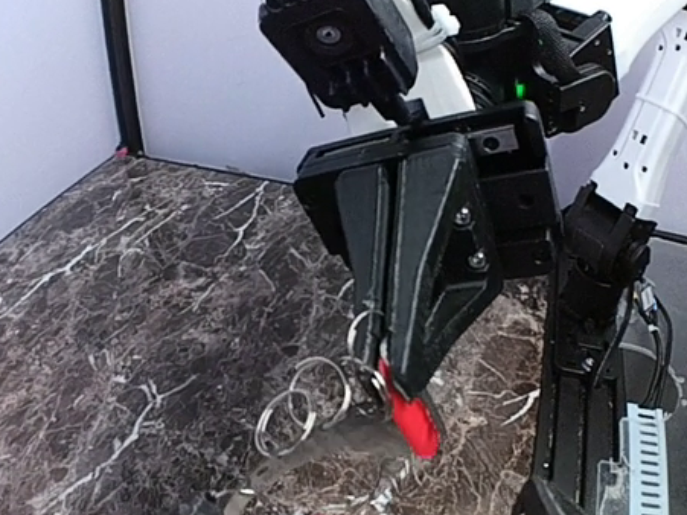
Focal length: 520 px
Input: Judging from the image, how far is pixel (399, 128) from pixel (19, 60)? (Unit: inches) Roughly is fine.
Output: 27 inches.
Input: For my depth test, please say which of the key seen at (413, 424) and pixel (52, 271) is the farther object.
Output: Pixel (52, 271).
Input: Say whether pixel (14, 223) sits closer to the lens than pixel (530, 75) does. Reply YES or NO.
Output: NO.
Input: Pixel (19, 60) — depth? (Unit: inches) Roughly is fine.
Output: 24 inches.
